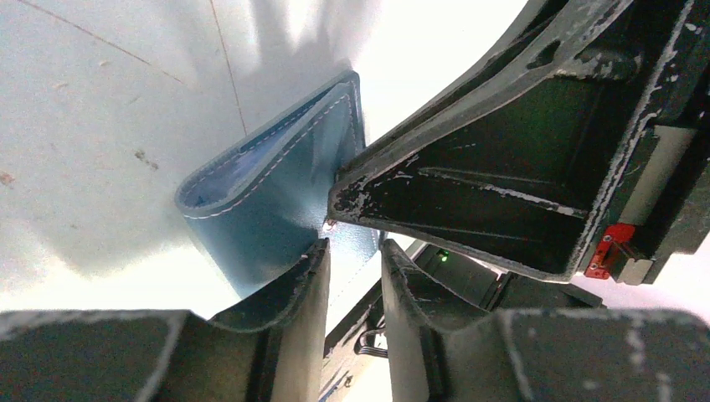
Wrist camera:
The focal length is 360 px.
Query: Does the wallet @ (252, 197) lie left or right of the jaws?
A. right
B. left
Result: B. left
